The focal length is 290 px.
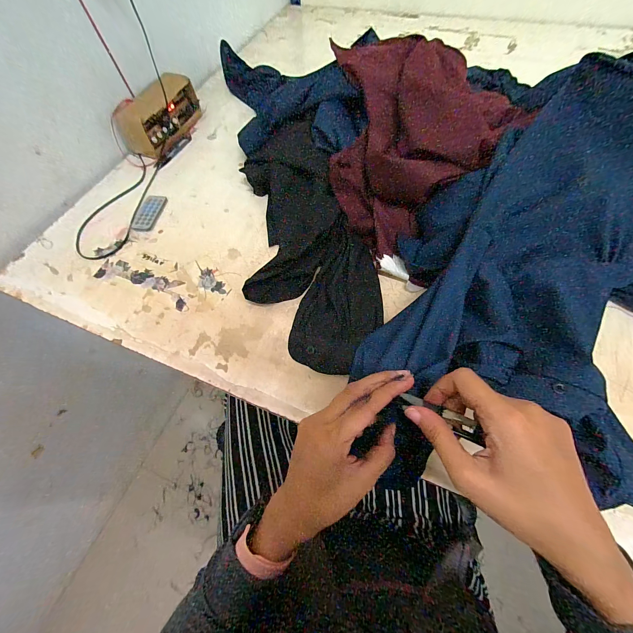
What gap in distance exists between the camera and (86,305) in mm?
461

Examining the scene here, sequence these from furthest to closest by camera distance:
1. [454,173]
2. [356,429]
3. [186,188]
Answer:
1. [186,188]
2. [454,173]
3. [356,429]

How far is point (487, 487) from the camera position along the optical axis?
19.1cm

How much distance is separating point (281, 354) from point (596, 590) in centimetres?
33.6

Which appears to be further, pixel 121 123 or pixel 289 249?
pixel 121 123

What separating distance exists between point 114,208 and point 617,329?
2.742 ft

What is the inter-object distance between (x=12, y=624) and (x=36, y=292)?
102.5cm

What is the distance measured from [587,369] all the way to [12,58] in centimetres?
89.1

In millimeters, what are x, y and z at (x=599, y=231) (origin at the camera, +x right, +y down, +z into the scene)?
(327, -99, 331)

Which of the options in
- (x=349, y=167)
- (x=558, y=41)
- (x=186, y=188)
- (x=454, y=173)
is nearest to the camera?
(x=454, y=173)

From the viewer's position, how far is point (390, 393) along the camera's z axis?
0.758 ft

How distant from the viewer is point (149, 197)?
0.553m

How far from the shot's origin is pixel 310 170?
475mm

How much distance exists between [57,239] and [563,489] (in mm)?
753

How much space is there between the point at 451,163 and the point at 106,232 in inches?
22.99

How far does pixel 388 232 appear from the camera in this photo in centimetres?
43.7

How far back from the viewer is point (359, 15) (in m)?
0.870

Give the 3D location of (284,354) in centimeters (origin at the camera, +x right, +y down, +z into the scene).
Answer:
(-4.5, 5.4, 40.3)

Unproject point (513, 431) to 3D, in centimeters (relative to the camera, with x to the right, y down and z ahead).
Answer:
(12.8, 7.5, 18.6)

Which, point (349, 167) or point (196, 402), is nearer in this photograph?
point (349, 167)

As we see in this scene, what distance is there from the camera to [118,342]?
0.426 m

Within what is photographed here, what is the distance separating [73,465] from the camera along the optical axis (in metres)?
0.821

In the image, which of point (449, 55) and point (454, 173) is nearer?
point (454, 173)
